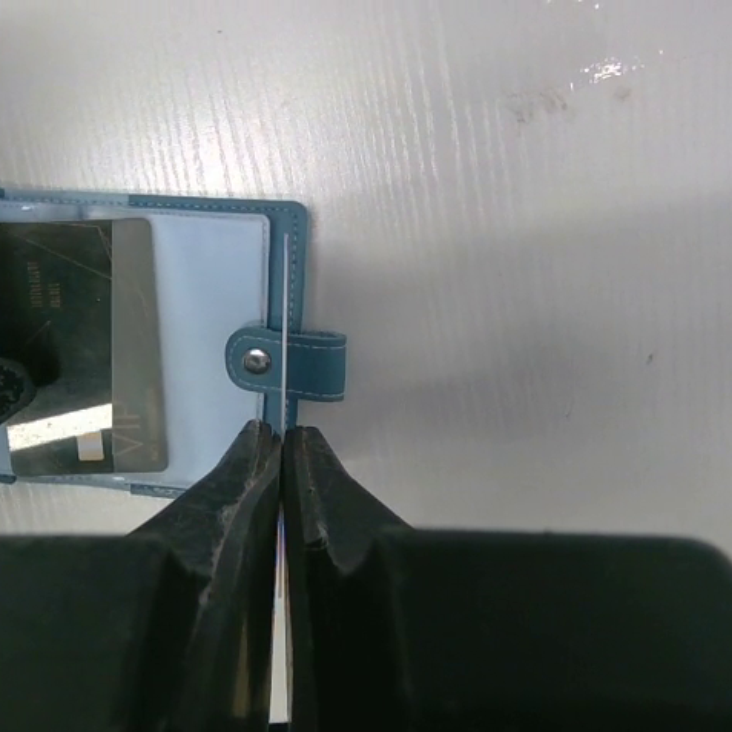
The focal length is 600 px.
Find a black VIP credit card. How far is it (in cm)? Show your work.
Position in the image: (72, 284)
Opposite edges: (66, 223), (83, 472)
Apparent size = sqrt((83 - 66)^2 + (472 - 223)^2) = 250 px
Physical size ≈ 8.5 cm
Depth = focal length * physical size / apparent size = 600 * 8.5 / 250 = 20.4 cm
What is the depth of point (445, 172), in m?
0.19
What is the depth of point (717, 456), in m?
0.20
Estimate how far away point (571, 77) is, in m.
0.18
